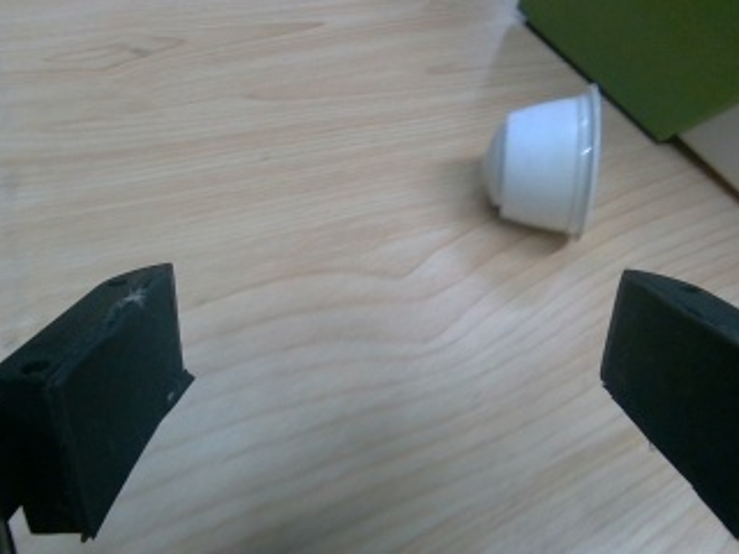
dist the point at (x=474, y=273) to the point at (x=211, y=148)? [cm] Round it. about 11 cm
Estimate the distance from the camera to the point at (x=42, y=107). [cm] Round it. about 20 cm
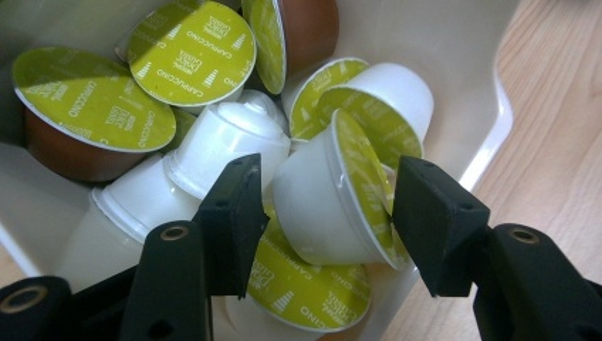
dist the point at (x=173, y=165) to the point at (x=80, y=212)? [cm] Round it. about 3 cm
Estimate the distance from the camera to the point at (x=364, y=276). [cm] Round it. about 10 cm
